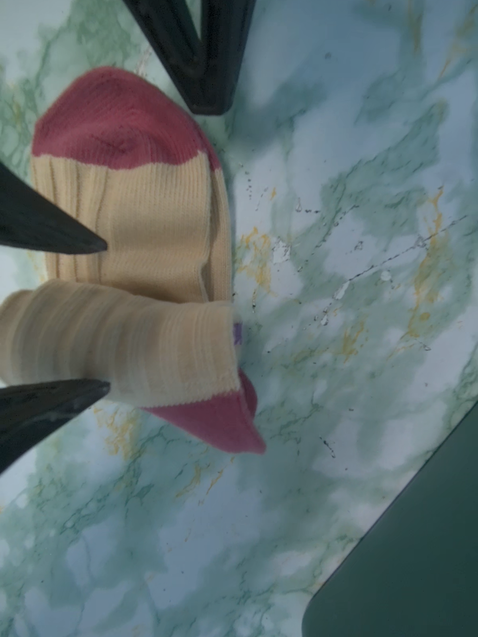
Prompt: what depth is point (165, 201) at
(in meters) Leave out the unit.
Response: 0.123

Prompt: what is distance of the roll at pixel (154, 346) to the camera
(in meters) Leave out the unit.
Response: 0.099

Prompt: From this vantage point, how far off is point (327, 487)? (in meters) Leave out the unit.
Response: 0.156

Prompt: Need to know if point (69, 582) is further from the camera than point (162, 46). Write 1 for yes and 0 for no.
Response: 1

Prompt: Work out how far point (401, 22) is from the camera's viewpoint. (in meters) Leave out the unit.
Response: 0.117

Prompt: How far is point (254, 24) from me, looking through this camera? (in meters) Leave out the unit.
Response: 0.121

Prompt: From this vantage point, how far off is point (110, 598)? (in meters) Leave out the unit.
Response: 0.177

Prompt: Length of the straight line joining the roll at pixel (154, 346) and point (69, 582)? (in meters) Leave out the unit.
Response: 0.193

